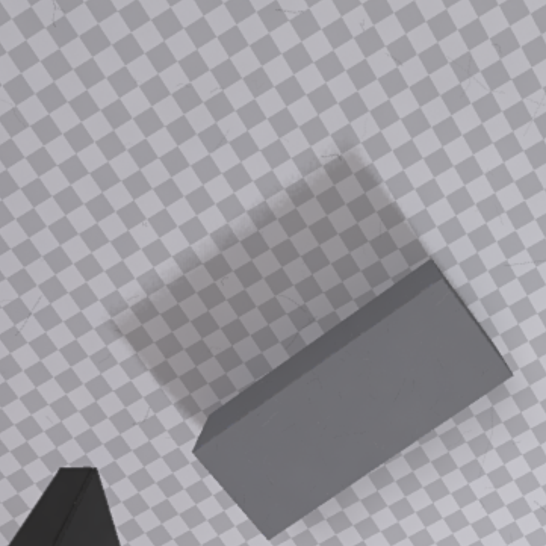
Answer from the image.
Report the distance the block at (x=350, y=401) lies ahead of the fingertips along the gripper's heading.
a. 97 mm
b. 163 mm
a
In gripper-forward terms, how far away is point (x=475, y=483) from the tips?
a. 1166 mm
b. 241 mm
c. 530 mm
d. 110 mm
d
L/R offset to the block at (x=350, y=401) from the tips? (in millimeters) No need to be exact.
left: 5 mm
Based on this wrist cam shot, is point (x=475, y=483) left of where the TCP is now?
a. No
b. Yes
a
